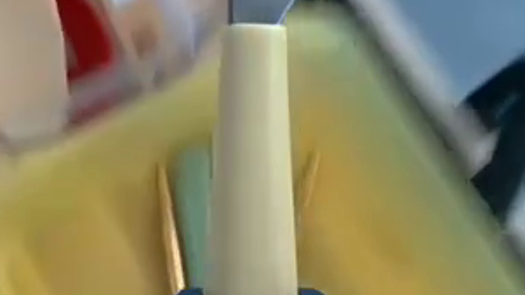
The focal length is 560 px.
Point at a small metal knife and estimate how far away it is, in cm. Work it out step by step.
Position in the image: (254, 162)
Opposite edges: (212, 210), (293, 214)
Size in pixels = √((293 − 212)² + (214 − 210)²) = 81 px
Real size ≈ 1.4 cm
Depth = focal length × real size ÷ size in pixels = 560 × 1.4 ÷ 81 = 9.7 cm
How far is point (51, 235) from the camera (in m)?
0.273
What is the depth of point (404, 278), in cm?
27.0
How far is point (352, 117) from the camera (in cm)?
27.5
